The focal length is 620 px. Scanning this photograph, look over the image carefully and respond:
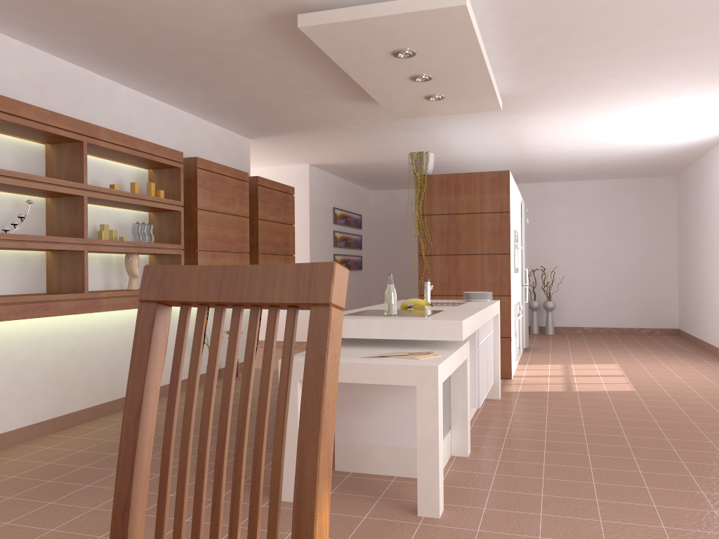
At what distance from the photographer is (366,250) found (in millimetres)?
10924

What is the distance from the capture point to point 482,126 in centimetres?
629

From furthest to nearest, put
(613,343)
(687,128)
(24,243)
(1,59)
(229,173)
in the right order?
(613,343) → (687,128) → (229,173) → (1,59) → (24,243)

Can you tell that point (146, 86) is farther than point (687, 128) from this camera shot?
No

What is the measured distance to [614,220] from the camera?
10050 mm

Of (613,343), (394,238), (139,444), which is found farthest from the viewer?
(394,238)

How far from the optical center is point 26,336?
12.8 feet

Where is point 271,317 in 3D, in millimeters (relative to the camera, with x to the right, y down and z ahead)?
(-118, 64, 831)

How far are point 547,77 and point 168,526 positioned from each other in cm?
396

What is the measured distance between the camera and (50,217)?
13.0 ft

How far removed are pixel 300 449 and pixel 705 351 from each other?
27.3 feet

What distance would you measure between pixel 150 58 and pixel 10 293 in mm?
1772

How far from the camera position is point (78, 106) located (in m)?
4.35

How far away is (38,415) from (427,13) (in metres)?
3.38

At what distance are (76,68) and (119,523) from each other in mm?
4205

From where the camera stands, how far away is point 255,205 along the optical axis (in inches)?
243

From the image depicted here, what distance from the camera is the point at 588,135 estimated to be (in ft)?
22.2

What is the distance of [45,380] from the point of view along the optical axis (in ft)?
13.3

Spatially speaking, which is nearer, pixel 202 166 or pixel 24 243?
pixel 24 243

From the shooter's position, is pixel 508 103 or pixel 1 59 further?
pixel 508 103

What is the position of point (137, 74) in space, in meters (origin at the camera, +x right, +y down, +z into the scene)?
(-1.62, -1.42, 4.55)

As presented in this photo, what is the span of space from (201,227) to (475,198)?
2606 mm

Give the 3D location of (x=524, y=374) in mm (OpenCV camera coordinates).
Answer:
(1653, 1050, 6226)
